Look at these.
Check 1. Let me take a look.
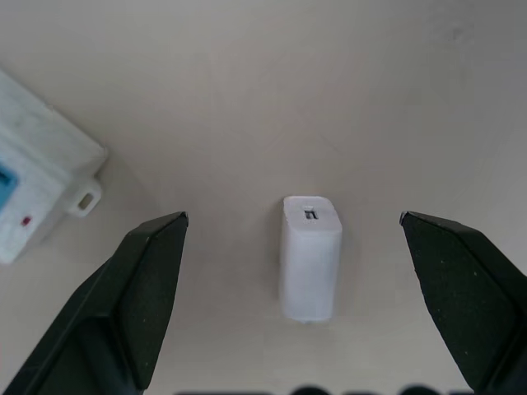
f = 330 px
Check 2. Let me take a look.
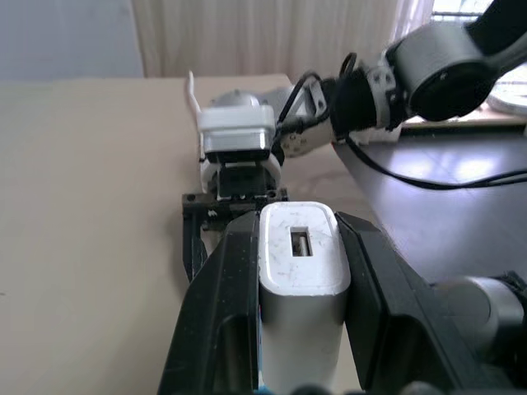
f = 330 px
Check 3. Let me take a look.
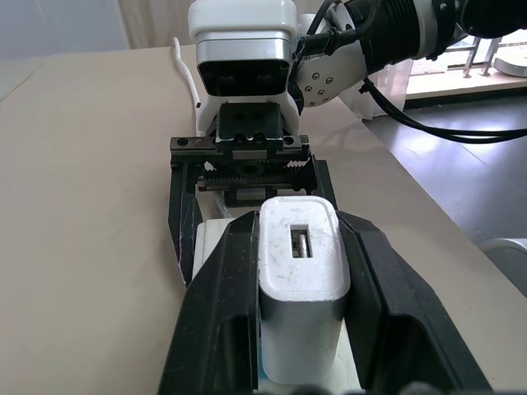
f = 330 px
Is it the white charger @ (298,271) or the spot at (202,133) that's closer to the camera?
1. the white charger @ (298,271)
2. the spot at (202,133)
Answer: 1
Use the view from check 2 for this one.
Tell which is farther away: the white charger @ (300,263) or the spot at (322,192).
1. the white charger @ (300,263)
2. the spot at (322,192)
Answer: 2
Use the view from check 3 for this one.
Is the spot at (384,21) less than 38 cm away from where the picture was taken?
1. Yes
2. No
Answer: 1
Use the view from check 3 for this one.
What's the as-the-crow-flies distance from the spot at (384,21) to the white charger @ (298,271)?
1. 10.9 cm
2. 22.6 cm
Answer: 2
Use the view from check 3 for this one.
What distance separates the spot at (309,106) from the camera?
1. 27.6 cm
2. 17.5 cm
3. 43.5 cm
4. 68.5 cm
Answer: 1
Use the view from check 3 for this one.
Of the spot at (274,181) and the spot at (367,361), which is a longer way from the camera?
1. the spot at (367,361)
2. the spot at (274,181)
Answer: 2
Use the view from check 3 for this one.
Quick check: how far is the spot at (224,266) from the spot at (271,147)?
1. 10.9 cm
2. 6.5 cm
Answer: 1
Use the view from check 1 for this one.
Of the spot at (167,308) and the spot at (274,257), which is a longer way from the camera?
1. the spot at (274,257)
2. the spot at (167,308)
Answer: 1
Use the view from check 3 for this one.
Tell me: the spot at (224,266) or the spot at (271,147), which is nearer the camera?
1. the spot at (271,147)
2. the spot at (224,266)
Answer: 2
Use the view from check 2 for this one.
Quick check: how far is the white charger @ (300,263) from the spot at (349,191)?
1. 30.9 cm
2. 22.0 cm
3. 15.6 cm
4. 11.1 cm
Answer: 1
